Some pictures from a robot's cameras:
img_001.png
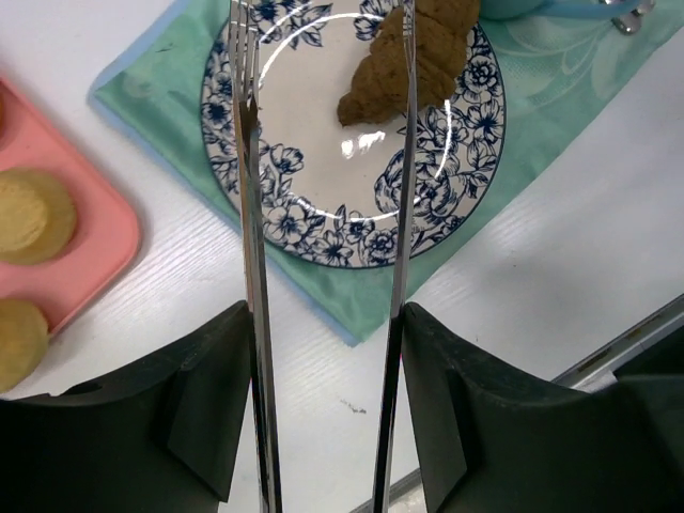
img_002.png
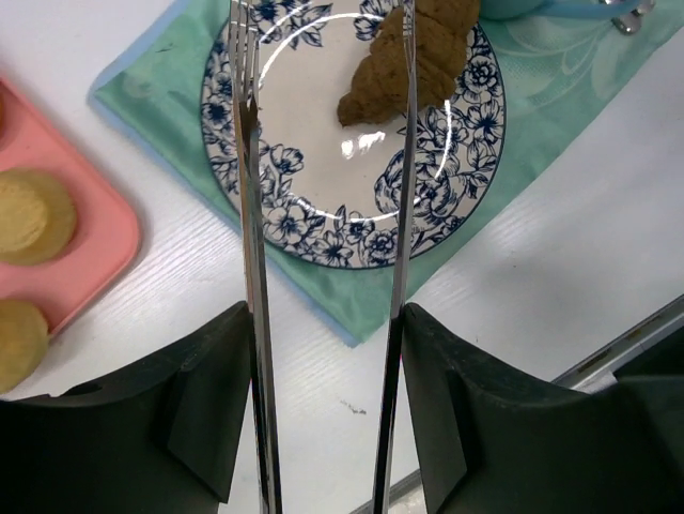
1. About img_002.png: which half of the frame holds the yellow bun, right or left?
left
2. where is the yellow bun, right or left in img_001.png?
left
